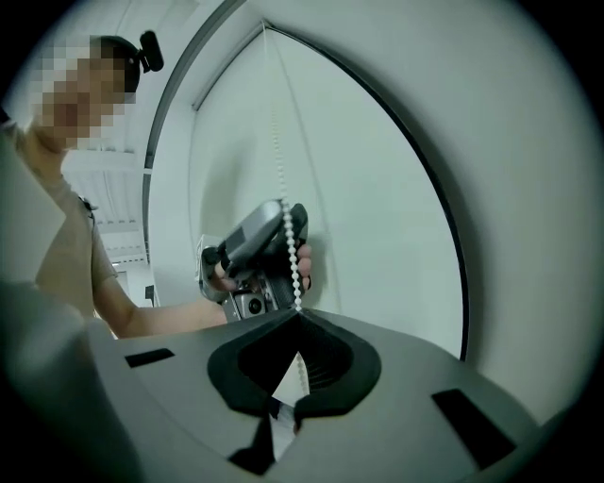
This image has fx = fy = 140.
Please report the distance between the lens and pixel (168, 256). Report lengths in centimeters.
46.0

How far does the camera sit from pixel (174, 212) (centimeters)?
52.1

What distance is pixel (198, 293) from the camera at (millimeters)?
515

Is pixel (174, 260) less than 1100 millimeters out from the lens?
Yes

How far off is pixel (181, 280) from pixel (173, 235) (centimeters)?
19.8

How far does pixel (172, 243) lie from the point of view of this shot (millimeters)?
486

